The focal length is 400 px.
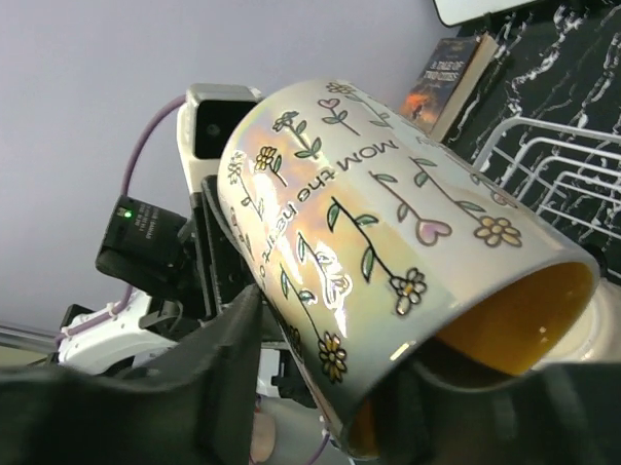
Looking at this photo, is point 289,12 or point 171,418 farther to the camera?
point 289,12

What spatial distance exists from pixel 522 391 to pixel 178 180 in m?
0.748

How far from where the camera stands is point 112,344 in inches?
16.87

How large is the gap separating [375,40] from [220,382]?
30.71 inches

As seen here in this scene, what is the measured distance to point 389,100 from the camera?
78.1cm

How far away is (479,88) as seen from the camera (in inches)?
24.70

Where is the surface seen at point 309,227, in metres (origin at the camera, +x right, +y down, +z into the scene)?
(0.000, -0.001, 0.115)

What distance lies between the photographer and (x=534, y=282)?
0.126m

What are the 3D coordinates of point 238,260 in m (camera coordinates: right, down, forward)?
(-0.043, 0.017, 0.243)

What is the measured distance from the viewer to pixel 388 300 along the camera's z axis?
9.2 centimetres

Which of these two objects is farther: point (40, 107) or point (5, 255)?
point (5, 255)

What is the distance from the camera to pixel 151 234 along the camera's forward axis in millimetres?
300

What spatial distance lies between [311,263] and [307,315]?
0.014 metres

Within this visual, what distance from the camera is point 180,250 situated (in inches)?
12.19

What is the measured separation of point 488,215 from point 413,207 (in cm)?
1.8

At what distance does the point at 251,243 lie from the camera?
13.6 centimetres

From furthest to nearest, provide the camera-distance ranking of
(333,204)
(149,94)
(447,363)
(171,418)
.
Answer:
(149,94) → (333,204) → (447,363) → (171,418)

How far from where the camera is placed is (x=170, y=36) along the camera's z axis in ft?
2.115

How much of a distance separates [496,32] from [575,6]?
13.5 cm

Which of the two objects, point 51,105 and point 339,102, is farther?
point 51,105

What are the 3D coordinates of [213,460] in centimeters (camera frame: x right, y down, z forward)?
(-1.4, 3.3, 5.7)

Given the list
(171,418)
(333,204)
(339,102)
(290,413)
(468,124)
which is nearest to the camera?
(171,418)

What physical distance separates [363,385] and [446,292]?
2.7 centimetres
